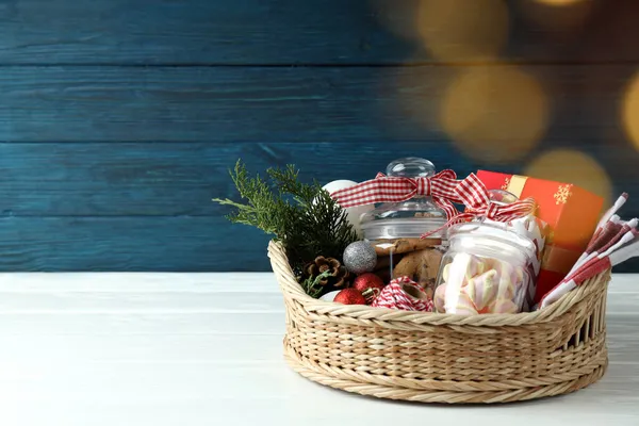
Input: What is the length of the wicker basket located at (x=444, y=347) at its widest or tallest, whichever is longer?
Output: 1.2 ft
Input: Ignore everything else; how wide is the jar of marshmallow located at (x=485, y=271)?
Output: 0.4 ft
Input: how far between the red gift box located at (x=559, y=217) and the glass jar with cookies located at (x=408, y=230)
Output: 0.6 ft
